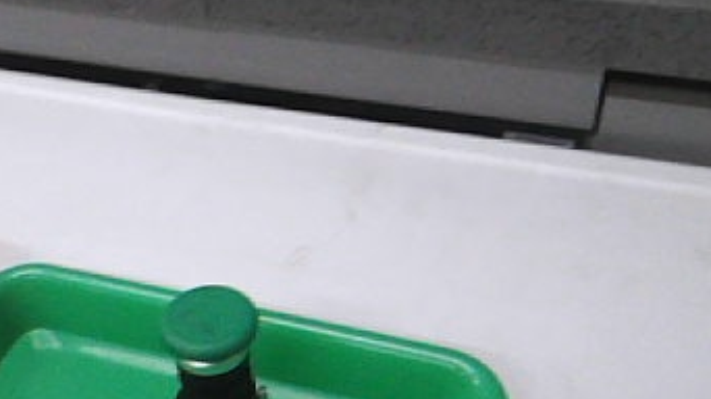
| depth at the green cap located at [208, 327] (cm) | 38.2 |
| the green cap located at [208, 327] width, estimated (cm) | 3.4 |
